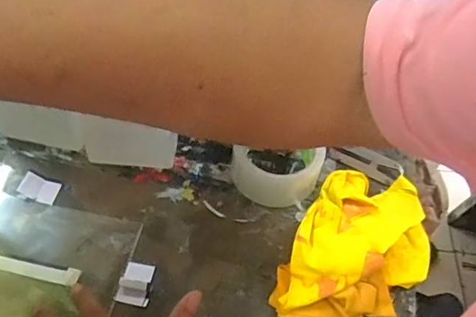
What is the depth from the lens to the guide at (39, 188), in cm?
50.9
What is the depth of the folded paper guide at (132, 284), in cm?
45.8
